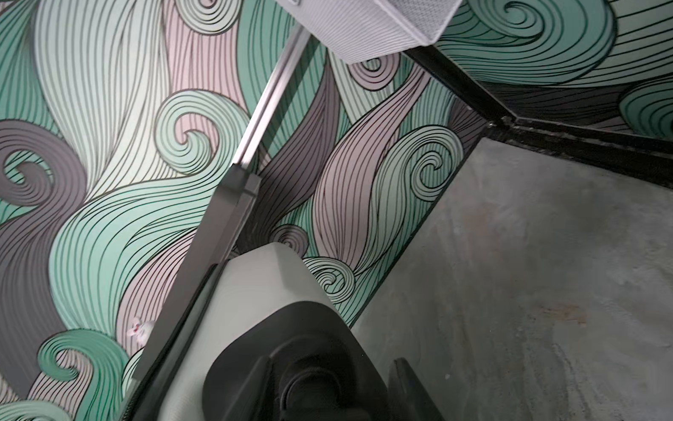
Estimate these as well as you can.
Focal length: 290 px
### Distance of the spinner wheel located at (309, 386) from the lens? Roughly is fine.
Approximately 8 cm.

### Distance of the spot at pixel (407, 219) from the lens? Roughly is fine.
Approximately 64 cm.

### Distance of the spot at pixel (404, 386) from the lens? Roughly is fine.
Approximately 7 cm.

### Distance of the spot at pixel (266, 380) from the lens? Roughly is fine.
Approximately 7 cm.

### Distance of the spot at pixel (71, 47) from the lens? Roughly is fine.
Approximately 42 cm.

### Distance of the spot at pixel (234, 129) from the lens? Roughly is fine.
Approximately 49 cm.

